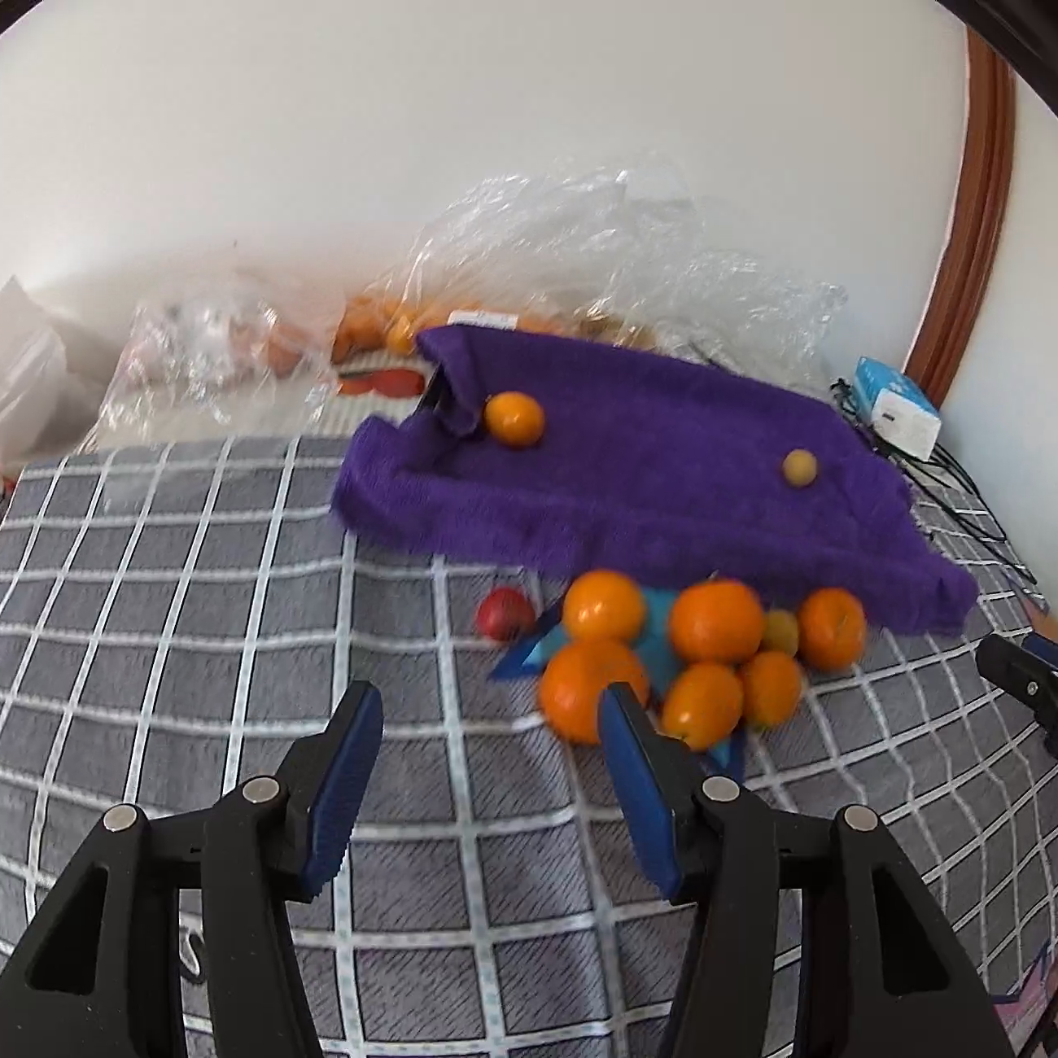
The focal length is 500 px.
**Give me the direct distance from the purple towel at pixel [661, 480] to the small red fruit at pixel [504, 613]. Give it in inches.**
6.0 in.

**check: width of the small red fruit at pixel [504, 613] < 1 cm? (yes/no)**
No.

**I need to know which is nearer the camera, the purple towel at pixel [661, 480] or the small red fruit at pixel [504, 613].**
The small red fruit.

